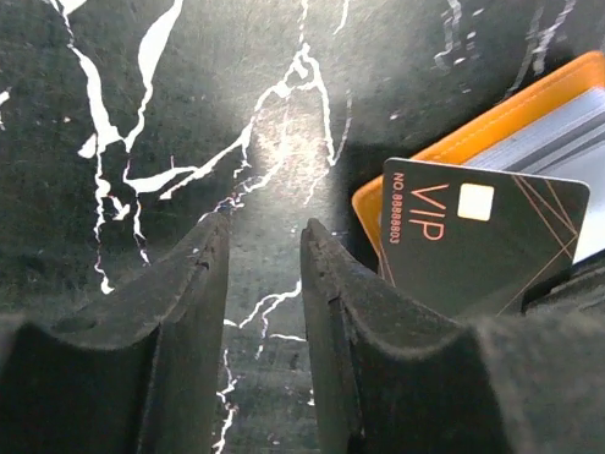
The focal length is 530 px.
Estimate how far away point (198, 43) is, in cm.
15.8
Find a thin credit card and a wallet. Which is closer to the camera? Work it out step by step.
Thin credit card: pixel (479, 227), depth ≈ 15.3 cm
Wallet: pixel (555, 132), depth ≈ 18.6 cm
Compare the depths: 15.3 < 18.6
Closer: thin credit card
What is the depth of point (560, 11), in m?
0.185
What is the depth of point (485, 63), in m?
0.184
